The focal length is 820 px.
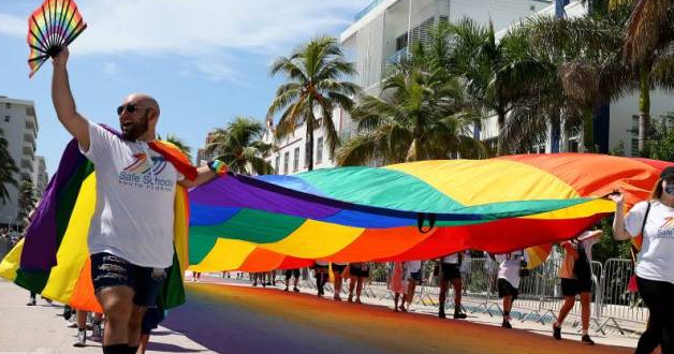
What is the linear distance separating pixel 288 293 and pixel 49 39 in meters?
19.4

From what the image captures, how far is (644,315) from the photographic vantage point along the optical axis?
52.7 feet

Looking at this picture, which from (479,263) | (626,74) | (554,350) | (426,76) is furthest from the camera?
(426,76)

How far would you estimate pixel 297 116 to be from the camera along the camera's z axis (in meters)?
39.3

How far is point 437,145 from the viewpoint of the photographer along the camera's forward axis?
3201 cm

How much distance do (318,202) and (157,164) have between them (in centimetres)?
322

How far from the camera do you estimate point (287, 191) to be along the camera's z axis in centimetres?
798

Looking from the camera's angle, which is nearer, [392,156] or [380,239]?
[380,239]

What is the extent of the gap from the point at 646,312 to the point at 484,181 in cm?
815

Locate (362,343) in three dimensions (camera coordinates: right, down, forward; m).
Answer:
(0.33, 2.15, 10.58)

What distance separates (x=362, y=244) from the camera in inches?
452

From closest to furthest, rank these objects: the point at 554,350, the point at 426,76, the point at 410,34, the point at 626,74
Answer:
the point at 554,350, the point at 626,74, the point at 426,76, the point at 410,34

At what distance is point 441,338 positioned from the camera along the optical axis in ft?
39.1

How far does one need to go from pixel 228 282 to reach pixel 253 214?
2236cm

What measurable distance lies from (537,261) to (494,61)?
16.2m

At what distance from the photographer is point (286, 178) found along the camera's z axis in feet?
35.2

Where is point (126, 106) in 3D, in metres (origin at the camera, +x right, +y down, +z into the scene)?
(-1.33, -0.44, 5.22)

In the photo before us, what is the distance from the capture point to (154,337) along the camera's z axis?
1040 centimetres

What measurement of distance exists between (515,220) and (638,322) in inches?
260

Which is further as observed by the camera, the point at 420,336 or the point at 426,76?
the point at 426,76

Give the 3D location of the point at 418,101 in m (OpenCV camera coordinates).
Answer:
(3.14, -2.93, 31.91)

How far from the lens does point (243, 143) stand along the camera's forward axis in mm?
57925

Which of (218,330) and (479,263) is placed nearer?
(218,330)
